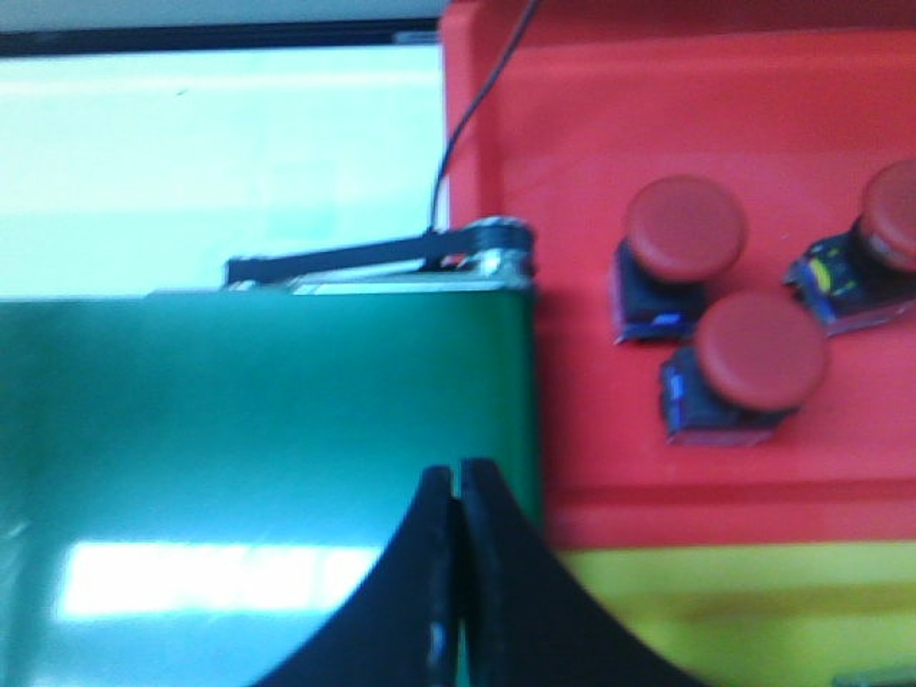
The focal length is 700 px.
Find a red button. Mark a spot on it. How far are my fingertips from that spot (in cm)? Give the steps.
Where the fingertips would meet: at (471, 520), depth ~ 11.7 cm
Red button: at (762, 347), depth ~ 21.1 cm
Forward = object depth - fingertip depth = 21.1 - 11.7 = 9.4 cm
Right of the fingertips ~ 8.9 cm
Down from the fingertips ~ -2.6 cm
Total distance = sqrt(forward**2 + right**2 + down**2) = sqrt(9.4**2 + 8.9**2 + (-2.6)**2) = 13.2 cm
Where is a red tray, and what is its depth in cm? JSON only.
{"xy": [783, 100], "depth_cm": 33.2}
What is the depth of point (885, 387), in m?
0.28
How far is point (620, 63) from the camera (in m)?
0.34
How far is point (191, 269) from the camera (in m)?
0.32
